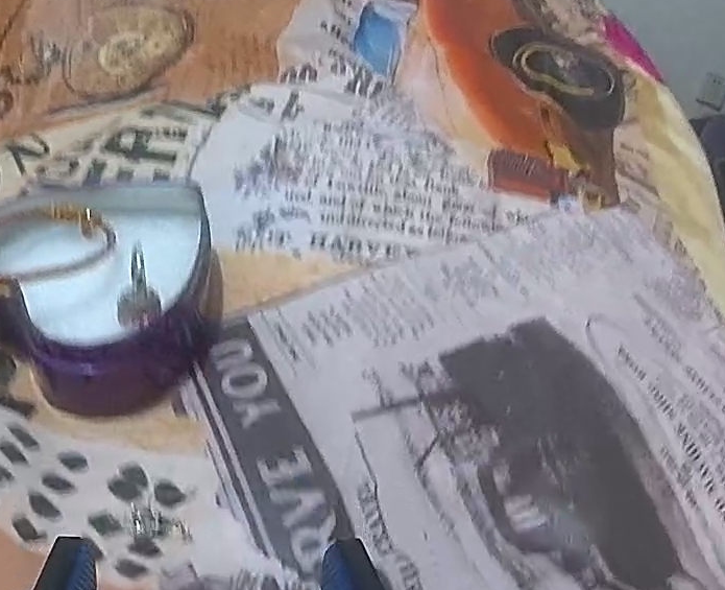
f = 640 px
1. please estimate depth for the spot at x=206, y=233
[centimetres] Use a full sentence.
The spot at x=206, y=233 sits 23.7 centimetres from the camera.
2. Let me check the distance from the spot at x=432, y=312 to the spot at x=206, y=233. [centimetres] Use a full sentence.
The actual distance between the spot at x=432, y=312 and the spot at x=206, y=233 is close to 9.2 centimetres.
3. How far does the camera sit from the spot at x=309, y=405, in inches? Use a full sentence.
The distance from the camera to the spot at x=309, y=405 is 8.3 inches.
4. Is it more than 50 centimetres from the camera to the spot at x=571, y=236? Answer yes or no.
no
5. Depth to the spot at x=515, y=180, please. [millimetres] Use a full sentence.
The spot at x=515, y=180 sits 335 millimetres from the camera.
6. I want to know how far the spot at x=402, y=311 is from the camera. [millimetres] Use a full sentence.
In camera coordinates, the spot at x=402, y=311 has a depth of 254 millimetres.
